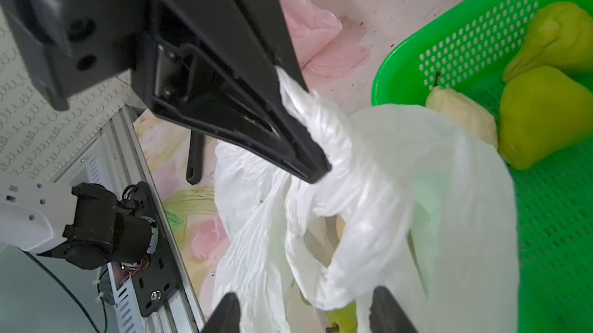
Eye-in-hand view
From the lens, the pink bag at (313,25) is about 41.3 cm away.
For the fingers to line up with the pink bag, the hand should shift 1.2 cm right.
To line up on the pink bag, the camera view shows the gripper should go up.
